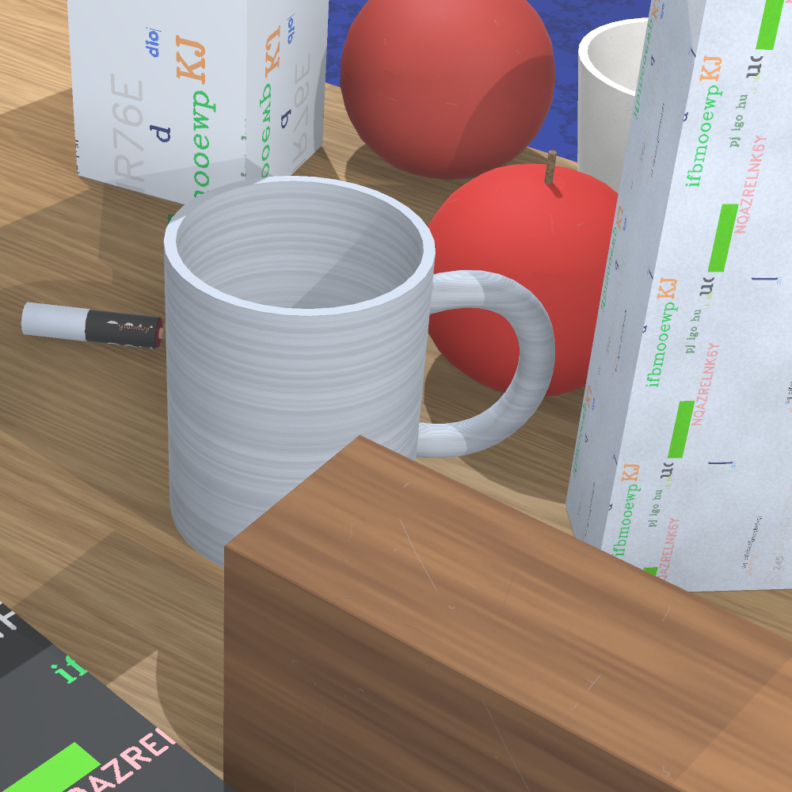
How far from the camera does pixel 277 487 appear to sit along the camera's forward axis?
0.408 metres

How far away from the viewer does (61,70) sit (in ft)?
2.204

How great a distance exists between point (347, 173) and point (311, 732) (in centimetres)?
32.0

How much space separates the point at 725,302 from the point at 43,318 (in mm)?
230

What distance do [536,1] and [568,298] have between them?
2110mm

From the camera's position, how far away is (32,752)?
0.355 meters

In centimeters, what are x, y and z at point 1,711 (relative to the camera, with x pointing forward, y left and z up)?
(36.4, 9.1, -7.3)

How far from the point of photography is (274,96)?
573mm

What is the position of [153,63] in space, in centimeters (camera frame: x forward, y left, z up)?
(55.7, 8.6, 11.7)

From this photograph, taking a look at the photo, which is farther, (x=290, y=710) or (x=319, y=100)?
(x=319, y=100)

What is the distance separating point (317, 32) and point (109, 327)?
15.9 cm

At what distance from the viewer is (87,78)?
0.572 metres

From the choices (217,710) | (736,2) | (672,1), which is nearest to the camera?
(736,2)

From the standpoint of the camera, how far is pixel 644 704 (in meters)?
0.296

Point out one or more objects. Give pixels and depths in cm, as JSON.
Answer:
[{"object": "mug", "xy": [313, 365], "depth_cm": 38.5}]

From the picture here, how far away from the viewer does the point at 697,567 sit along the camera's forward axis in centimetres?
42.8

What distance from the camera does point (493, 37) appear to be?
0.568m
